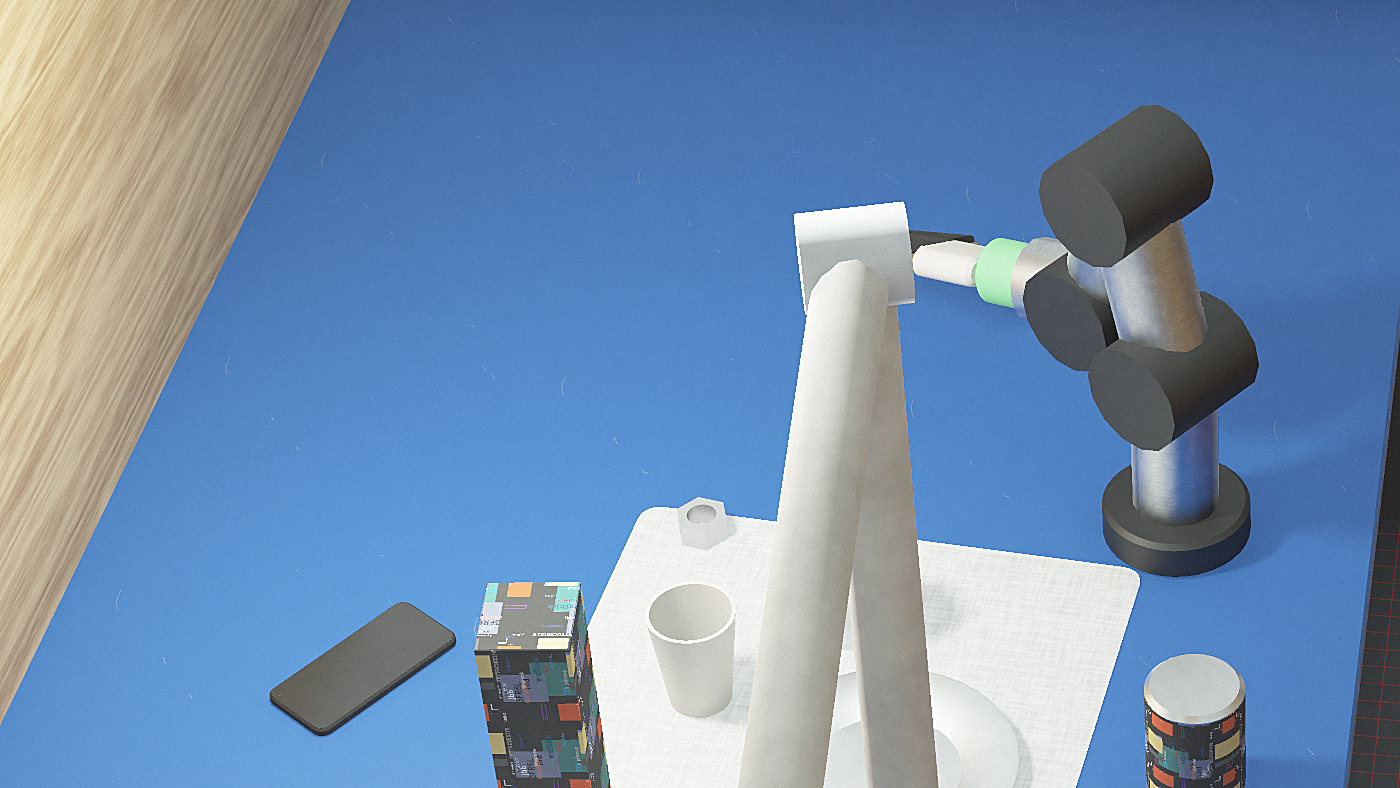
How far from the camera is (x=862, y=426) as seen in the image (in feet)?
7.455

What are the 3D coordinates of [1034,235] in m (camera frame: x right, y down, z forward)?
(0.298, -0.141, 3.507)

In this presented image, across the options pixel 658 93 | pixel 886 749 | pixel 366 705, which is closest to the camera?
pixel 886 749

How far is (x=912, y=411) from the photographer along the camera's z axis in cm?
333.4

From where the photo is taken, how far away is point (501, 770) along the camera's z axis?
2.893 metres

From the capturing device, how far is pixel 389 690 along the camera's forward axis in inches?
122.86

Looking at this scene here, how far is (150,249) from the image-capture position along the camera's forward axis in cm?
340.1

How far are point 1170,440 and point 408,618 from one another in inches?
24.81

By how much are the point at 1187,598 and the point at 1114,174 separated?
375 millimetres

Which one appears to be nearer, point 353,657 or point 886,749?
point 886,749

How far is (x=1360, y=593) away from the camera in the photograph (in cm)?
311.0

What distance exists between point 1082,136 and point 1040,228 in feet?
0.469

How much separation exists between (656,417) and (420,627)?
316 mm

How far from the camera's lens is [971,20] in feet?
12.397

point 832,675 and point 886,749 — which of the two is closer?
point 832,675

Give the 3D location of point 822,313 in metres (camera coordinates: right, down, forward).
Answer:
(0.072, -0.047, 2.313)

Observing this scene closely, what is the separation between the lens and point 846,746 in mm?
3023
